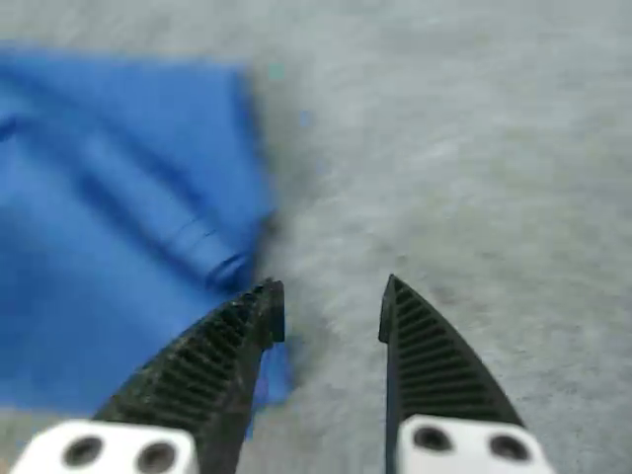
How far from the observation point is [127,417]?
0.081 metres

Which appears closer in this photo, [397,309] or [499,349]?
[397,309]

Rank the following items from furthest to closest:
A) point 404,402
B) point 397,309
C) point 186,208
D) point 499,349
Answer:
1. point 499,349
2. point 186,208
3. point 397,309
4. point 404,402

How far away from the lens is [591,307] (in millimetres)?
199

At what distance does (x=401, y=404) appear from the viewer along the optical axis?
0.280 ft

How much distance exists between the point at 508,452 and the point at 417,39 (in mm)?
152

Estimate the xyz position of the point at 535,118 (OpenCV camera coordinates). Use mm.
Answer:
(91, -46, 183)

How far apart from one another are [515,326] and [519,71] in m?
0.109

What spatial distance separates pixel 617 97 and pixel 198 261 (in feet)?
0.589

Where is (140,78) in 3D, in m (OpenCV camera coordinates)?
(-0.067, -0.060, 0.178)

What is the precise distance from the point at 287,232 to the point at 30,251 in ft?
0.335

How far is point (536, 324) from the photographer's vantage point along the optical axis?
0.662 feet

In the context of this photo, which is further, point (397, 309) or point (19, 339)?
point (19, 339)

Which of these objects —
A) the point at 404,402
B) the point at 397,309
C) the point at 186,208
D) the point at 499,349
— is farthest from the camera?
the point at 499,349

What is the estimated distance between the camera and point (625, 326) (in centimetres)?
20.1

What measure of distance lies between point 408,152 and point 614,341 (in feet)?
0.419

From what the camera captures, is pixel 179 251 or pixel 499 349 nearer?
pixel 179 251

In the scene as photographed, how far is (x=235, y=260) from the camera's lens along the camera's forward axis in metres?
0.180

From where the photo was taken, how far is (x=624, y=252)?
0.193 m

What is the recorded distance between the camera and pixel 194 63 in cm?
18.1

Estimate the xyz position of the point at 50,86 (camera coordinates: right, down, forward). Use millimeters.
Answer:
(-103, -58, 179)

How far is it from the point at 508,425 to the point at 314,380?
139 mm

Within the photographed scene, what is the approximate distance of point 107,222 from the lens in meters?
0.174
